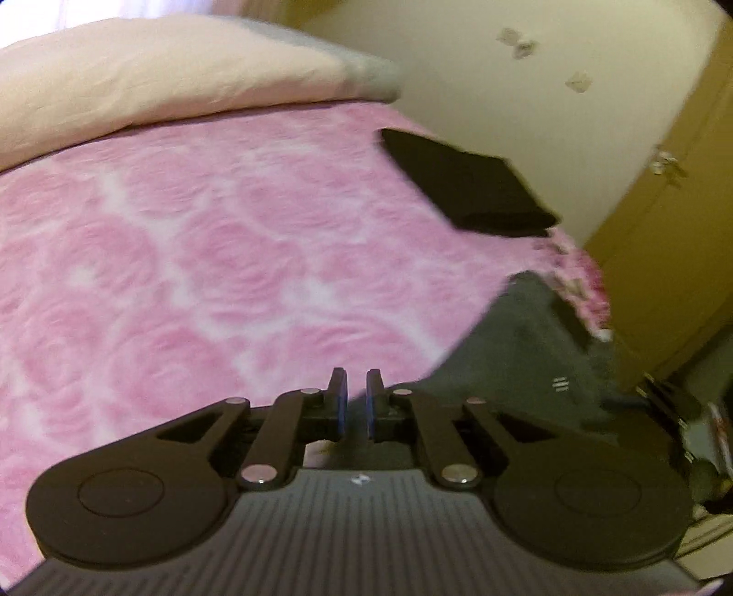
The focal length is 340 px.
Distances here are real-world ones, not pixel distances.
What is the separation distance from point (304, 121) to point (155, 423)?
22.82 inches

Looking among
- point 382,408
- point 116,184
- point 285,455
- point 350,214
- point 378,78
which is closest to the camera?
point 285,455

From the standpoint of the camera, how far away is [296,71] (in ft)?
1.76

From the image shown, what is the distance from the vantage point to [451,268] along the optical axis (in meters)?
0.42

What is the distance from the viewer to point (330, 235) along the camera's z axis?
0.37 m

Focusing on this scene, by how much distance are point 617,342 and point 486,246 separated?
1.26 m

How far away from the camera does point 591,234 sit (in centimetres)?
131.6

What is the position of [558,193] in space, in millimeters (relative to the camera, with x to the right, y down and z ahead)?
(931, -481, 1349)

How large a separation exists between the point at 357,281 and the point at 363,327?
56 millimetres

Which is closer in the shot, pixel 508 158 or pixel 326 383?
pixel 326 383

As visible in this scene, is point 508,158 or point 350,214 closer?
point 350,214

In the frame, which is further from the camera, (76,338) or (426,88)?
(426,88)

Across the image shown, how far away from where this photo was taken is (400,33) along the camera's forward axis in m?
1.51

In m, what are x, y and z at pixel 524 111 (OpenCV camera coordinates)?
(0.786, -0.880, 1.308)

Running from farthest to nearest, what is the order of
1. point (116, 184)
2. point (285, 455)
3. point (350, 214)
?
point (350, 214) > point (116, 184) > point (285, 455)

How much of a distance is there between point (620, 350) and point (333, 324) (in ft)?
5.15

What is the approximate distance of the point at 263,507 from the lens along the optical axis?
0.168 ft

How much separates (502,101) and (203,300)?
5.492 feet

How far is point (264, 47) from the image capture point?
50.5cm

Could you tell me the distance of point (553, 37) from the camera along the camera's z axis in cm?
107.3

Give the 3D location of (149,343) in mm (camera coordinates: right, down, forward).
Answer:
(-148, 33, 204)

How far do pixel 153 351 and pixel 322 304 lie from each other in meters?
0.15

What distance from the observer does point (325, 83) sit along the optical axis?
2.011ft
